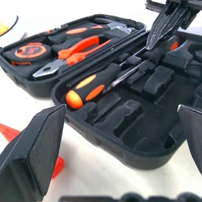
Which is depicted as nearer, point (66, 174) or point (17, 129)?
point (66, 174)

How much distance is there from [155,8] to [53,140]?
23.7cm

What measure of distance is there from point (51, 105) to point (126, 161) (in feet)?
0.389

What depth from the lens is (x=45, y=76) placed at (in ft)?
0.721

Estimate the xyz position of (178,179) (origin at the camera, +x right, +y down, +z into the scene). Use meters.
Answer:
(0.061, 0.062, 0.128)

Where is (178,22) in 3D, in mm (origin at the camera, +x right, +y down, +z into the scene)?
(99, -101, 211)

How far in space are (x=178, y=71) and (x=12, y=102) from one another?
22.4 cm

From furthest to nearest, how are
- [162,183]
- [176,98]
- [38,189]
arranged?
[176,98] → [162,183] → [38,189]

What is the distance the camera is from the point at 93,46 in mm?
281

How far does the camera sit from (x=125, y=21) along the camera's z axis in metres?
0.336

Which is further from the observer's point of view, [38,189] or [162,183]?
[162,183]

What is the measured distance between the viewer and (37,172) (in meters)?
0.066

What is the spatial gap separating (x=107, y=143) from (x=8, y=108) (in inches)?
5.63

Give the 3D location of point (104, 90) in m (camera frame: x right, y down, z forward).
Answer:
(0.005, -0.012, 0.201)

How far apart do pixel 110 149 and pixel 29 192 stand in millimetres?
85

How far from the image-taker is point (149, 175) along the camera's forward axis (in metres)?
0.134

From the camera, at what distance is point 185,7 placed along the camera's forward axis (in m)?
0.207

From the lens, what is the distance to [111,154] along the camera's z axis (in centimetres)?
15.3

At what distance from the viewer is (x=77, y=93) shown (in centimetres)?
18.4

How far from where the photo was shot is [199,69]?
22.2cm

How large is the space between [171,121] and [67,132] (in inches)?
4.30

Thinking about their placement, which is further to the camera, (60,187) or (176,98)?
(176,98)

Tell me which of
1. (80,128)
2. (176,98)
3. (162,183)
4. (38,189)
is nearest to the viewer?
(38,189)
